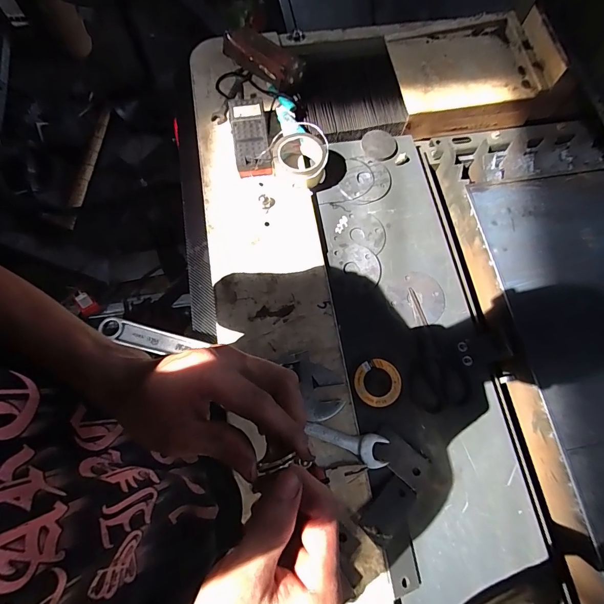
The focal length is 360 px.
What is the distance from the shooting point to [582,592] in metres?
0.599

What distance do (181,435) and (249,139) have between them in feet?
2.037

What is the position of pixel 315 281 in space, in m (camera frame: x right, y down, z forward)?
(0.024, -0.037, 0.667)

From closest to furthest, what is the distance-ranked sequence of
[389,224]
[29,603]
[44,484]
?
[29,603]
[44,484]
[389,224]

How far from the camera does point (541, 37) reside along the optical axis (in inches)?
29.11

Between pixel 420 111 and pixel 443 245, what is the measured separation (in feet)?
0.960

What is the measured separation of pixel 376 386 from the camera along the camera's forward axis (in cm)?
63.0

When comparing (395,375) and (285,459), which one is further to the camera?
(395,375)

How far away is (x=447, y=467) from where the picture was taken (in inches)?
23.47

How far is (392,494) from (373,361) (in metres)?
0.210

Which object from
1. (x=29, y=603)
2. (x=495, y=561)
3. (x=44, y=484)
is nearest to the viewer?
(x=29, y=603)

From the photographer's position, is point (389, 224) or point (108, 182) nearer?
point (389, 224)

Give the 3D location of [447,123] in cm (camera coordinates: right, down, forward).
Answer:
(32.2, -39.5, 80.3)

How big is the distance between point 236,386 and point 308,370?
385 mm

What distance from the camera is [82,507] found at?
9.73 inches

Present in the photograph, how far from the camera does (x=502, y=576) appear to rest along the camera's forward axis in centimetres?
54.5

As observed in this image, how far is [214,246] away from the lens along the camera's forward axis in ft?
2.249

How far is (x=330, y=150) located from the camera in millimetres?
761

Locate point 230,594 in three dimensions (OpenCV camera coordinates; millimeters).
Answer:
(-38, 152, 190)

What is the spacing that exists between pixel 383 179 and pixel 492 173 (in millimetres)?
249

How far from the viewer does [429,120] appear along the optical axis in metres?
0.788

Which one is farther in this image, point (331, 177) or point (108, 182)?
point (108, 182)

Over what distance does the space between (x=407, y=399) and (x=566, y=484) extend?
0.295m
